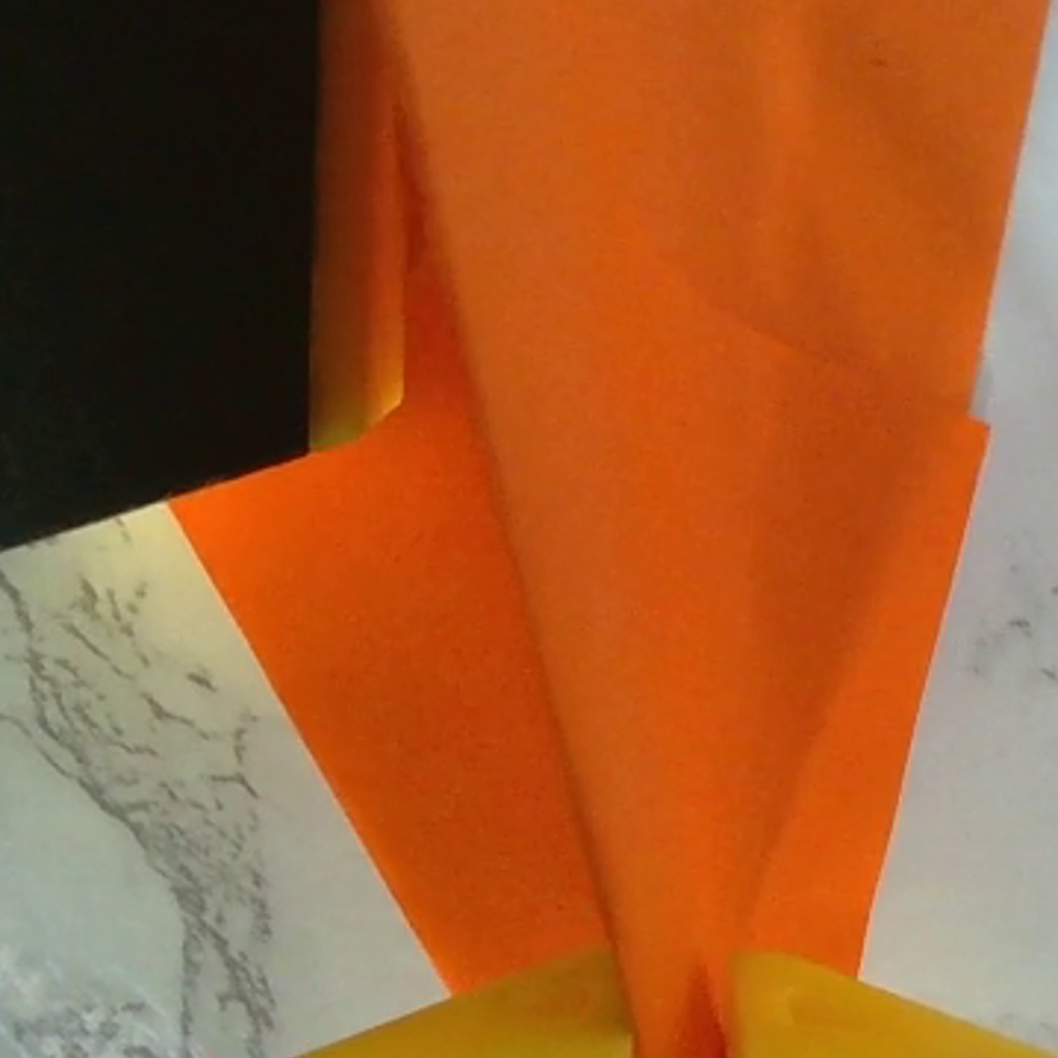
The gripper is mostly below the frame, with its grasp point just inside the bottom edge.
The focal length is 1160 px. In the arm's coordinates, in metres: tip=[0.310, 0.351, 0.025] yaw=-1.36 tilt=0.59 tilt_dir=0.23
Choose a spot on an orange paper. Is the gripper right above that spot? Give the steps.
Orange paper: pixel (590, 626)
Going straight down, the gripper lands at: (693, 1008)
Gap right in the picture: about -0.010 m
Gap up in the picture: about 0.032 m
Picture right, in the arm's axes = (cos(yaw), sin(yaw)) = (cos(-1.36), sin(-1.36)) = (0.209, -0.978)
Picture up, in the arm's axes = (-sin(yaw), cos(yaw)) = (0.978, 0.209)
Move = gap right * picture right + gap up * picture up = -0.010 * (0.209, -0.978) + 0.032 * (0.978, 0.209) = (0.029, 0.016) m
Target = tip + move = (0.310, 0.351) + (0.029, 0.016) = (0.339, 0.367) m
Length of the move = sqrt(0.029^2 + 0.016^2) = 0.033 m
Lined up (within 0.02 m)? 0.033 >= 0.02, so no
